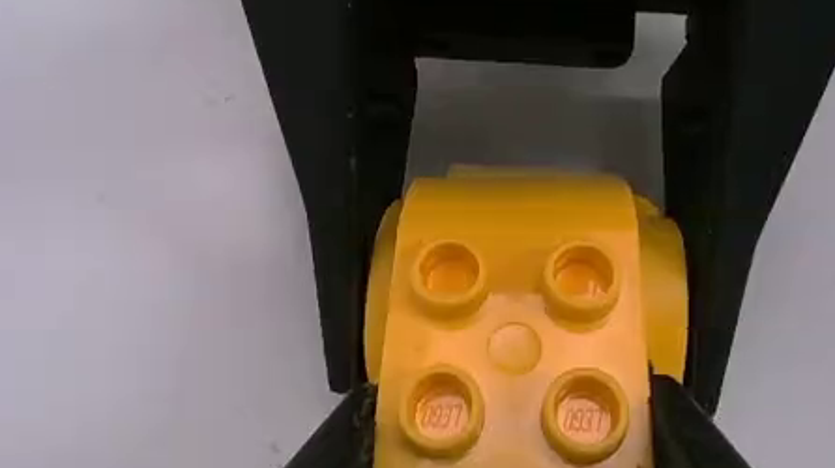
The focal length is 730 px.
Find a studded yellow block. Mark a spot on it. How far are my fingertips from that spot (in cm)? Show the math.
Where the fingertips would meet: at (514, 422), depth ≈ 9.5 cm
Studded yellow block: at (513, 332), depth ≈ 8.9 cm
Forward = object depth - fingertip depth = 8.9 - 9.5 = -0.6 cm
Right of the fingertips ≈ 0.0 cm
Down from the fingertips ≈ -1.3 cm
Distance = sqrt(forward^2 + right^2 + down^2) = sqrt((-0.6)^2 + 0.0^2 + (-1.3)^2) = 1.4 cm
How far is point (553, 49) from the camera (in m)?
0.16
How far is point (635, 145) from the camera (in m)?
0.18
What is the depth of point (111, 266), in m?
0.16
